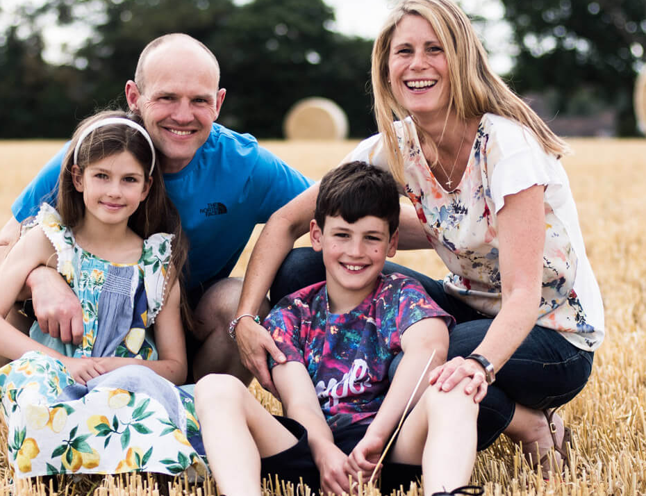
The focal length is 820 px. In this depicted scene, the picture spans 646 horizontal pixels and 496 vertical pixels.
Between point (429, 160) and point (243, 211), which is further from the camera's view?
point (243, 211)

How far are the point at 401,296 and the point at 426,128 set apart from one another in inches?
24.0

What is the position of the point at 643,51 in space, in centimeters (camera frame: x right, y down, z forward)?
(1647, -1013, 4239)

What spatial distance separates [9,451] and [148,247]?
0.91m

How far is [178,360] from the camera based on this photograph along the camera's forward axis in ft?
10.00

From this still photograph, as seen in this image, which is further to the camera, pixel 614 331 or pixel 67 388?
pixel 614 331

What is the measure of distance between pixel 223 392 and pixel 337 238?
752 mm

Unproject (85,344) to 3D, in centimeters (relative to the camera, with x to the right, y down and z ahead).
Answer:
(-85, 35, 294)

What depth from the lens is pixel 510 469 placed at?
2.80m

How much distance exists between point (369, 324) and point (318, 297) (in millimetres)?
259

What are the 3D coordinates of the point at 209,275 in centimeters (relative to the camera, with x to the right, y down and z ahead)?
(-51, 12, 367)

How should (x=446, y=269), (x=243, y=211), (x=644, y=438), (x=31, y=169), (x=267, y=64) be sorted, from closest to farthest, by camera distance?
1. (x=644, y=438)
2. (x=243, y=211)
3. (x=446, y=269)
4. (x=31, y=169)
5. (x=267, y=64)

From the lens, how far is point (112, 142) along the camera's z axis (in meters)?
3.00

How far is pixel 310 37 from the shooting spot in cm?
4473

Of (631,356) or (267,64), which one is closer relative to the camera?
(631,356)

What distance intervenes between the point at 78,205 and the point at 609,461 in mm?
2089

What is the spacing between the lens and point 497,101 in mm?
2800

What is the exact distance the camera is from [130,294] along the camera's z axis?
118 inches

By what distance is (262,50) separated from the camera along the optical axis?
43.1m

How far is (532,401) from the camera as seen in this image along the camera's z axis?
2.76m

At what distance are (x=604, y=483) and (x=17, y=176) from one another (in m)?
12.7

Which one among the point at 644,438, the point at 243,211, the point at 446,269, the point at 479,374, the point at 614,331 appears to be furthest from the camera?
the point at 446,269

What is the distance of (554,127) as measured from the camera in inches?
2011
